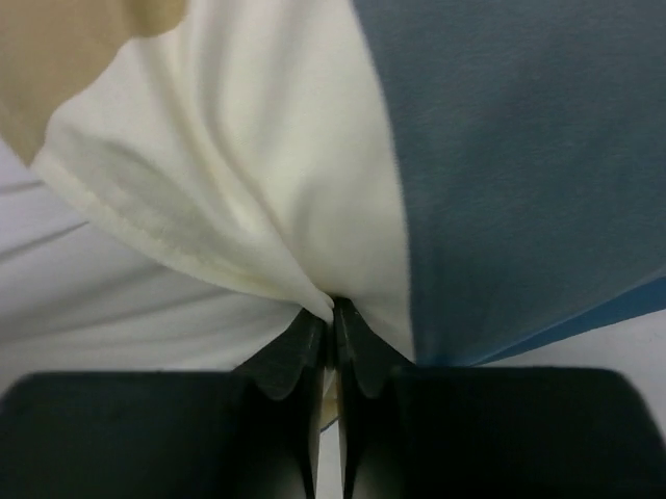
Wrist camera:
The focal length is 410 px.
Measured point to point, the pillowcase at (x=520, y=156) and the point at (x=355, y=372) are 113 mm apart.
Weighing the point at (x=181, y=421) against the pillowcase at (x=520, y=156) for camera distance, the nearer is the point at (x=181, y=421).
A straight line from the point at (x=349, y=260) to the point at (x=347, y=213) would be 17 mm long.
